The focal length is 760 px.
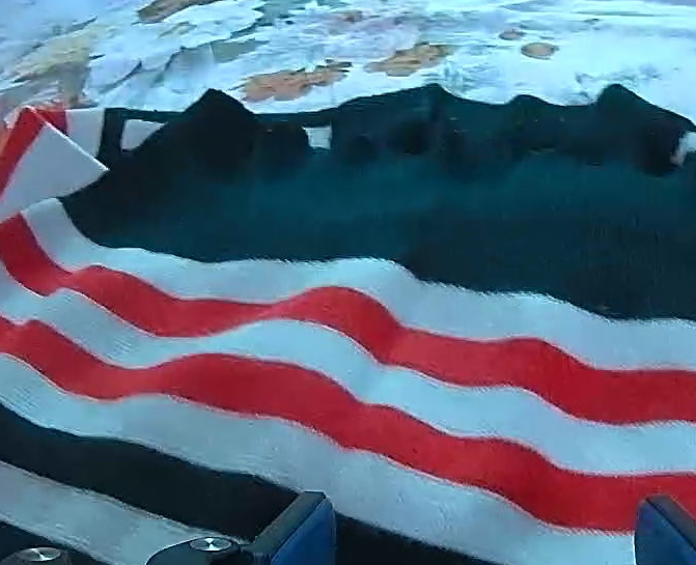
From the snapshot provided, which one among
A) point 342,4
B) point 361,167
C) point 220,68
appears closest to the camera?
point 361,167

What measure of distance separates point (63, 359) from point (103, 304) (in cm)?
2.6

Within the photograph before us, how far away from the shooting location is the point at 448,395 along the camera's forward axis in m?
0.202

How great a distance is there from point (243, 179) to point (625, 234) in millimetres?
165

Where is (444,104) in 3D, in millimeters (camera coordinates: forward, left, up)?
(360, -44, 85)

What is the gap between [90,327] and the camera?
0.261m

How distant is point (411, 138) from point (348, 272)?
0.119 metres

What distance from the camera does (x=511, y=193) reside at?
0.887 ft

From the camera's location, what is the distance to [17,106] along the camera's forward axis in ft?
1.675

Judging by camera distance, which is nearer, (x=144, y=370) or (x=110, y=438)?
(x=110, y=438)

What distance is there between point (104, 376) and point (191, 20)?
40.5 cm

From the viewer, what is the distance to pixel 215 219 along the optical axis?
11.92 inches

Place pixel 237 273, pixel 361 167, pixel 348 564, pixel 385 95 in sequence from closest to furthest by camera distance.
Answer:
1. pixel 348 564
2. pixel 237 273
3. pixel 361 167
4. pixel 385 95

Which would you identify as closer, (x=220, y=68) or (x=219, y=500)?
(x=219, y=500)

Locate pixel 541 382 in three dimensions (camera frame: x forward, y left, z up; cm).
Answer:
(20.2, -5.1, -2.7)

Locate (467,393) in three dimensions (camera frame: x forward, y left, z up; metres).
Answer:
(0.201, -0.031, -0.029)

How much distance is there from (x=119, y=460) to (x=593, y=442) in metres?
0.128

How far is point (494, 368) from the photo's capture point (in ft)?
0.675

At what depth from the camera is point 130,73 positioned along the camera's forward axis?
0.499m

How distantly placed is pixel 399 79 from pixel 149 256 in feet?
0.595

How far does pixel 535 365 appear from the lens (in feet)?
0.671

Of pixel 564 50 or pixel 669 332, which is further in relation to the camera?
pixel 564 50

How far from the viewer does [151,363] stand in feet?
0.789
